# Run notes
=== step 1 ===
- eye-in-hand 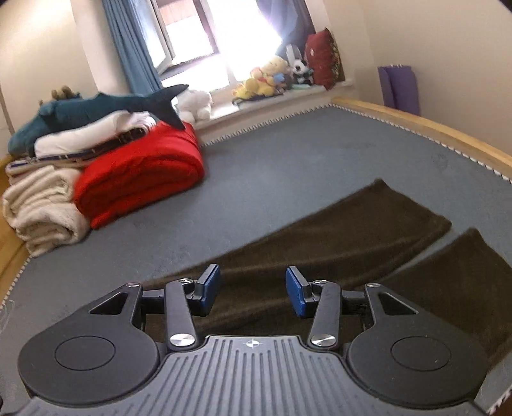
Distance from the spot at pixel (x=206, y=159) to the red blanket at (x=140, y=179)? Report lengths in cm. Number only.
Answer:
40.6
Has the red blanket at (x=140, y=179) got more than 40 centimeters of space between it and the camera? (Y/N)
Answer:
Y
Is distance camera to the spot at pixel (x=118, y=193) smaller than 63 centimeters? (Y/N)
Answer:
N
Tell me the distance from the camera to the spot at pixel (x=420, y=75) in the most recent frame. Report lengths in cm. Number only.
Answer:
89.6
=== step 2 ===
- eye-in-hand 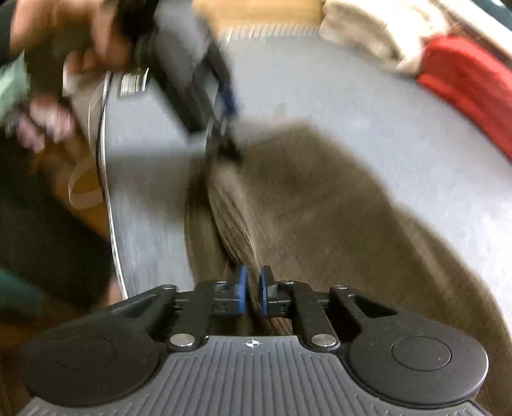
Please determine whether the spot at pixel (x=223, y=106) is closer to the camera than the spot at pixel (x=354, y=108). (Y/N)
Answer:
Y
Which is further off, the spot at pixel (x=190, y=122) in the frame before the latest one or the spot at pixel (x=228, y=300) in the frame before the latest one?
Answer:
spot at pixel (x=190, y=122) in the frame before the latest one
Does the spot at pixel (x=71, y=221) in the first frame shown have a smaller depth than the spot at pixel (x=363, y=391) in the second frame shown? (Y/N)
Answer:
N
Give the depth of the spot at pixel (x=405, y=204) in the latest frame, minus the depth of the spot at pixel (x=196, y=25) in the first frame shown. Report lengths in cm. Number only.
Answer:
-137.7
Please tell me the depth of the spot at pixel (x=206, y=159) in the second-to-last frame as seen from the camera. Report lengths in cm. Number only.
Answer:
120.8
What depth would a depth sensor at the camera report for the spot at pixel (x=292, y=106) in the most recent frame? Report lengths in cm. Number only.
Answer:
43.8
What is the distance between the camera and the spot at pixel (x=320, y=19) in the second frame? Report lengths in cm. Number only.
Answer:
85.3
